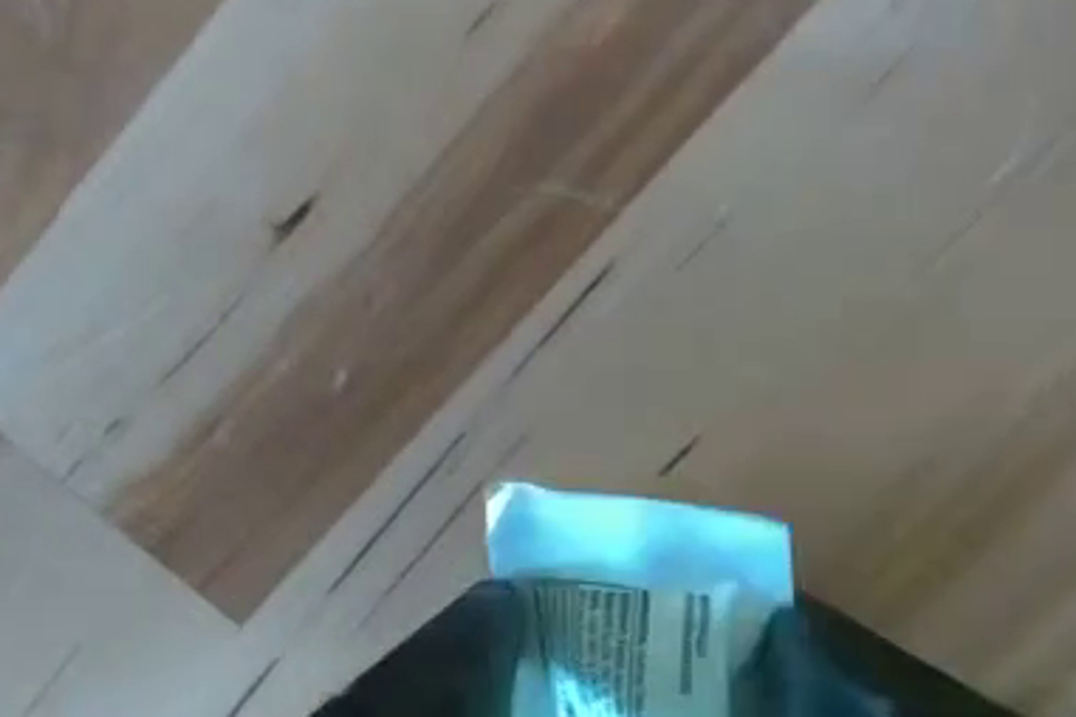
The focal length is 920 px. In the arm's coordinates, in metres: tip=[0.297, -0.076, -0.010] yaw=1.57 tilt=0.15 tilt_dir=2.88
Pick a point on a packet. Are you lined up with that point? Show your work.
Packet: at (625, 661)
Going straight down, the gripper lands at: (647, 634)
Gap right in the image ≈ -0.003 m
Gap up in the image ≈ 0.001 m
Image right, in the arm's axes = (cos(yaw), sin(yaw)) = (cos(1.57), sin(1.57)) = (0.001, 1.000)
Image up, in the arm's axes = (-sin(yaw), cos(yaw)) = (-1.000, 0.001)
Move = gap right * image right + gap up * image up = -0.003 * (0.001, 1.000) + 0.001 * (-1.000, 0.001) = (-0.001, -0.003) m
New position = tip + move = (0.297, -0.076) + (-0.001, -0.003) = (0.296, -0.079) m
Length of the move = sqrt((-0.001)^2 + (-0.003)^2) = 0.003 m
Lined up (within 0.02 m)? 0.003 < 0.02, so yes
